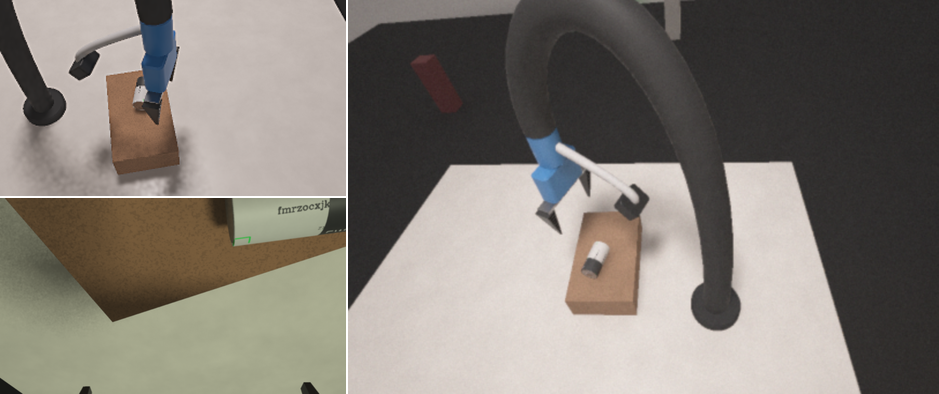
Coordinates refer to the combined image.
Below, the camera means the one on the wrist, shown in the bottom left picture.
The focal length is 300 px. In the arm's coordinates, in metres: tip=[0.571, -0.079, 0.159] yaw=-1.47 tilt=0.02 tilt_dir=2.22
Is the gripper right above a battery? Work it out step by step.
Battery: pixel (282, 218)
Where the gripper would land: (190, 281)
Offset right in the picture ≈ 0.034 m
Offset up in the picture ≈ 0.060 m
Picture right, in the arm's axes = (cos(yaw), sin(yaw)) = (cos(-1.47), sin(-1.47)) = (0.101, -0.995)
Picture up, in the arm's axes = (-sin(yaw), cos(yaw)) = (0.995, 0.101)
Move = offset right × picture right + offset up × picture up = 0.034 × (0.101, -0.995) + 0.060 × (0.995, 0.101) = (0.063, -0.028) m
New position = tip + move = (0.571, -0.079) + (0.063, -0.028) = (0.634, -0.107) m
Distance to move = √(0.063² + (-0.028)²) = 0.069 m
Lined up (within 0.02 m)? 0.069 ≥ 0.02, so no
